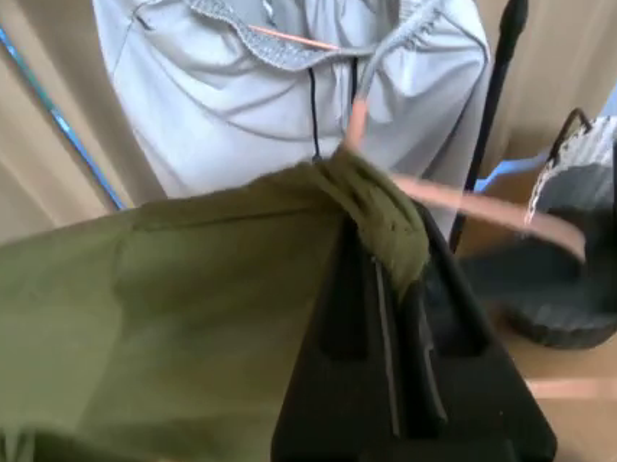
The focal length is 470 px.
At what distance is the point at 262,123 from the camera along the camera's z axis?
57.7 centimetres

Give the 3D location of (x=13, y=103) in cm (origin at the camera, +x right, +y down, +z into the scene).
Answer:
(-38.1, -16.6, 64.2)

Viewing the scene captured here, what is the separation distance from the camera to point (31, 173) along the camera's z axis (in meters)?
0.724

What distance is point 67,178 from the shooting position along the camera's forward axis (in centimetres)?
76.0

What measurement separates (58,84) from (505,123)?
3.131ft

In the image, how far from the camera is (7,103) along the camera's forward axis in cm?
63.6

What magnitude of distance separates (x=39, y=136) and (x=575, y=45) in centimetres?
109.9

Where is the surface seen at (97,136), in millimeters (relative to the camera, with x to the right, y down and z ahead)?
(-321, -145, 747)

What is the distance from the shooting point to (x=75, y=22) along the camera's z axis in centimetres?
62.4

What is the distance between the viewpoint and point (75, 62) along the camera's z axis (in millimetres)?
658

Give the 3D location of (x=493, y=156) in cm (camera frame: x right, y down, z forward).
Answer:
(49.7, -20.2, 123.1)

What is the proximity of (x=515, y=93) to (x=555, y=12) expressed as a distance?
0.189 meters

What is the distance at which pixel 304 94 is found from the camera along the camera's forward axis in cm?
52.4

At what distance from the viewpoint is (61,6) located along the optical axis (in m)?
0.603

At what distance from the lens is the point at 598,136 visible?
0.937 m
